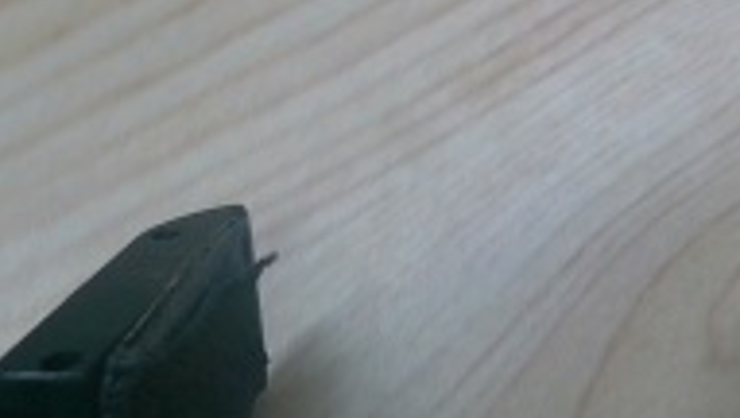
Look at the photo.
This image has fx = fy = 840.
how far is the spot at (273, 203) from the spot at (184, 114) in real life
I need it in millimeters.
21
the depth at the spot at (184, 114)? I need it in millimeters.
129
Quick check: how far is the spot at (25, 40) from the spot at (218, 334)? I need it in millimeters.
76
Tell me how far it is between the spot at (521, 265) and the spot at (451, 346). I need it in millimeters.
14
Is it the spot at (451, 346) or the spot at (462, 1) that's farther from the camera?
spot at (462, 1)
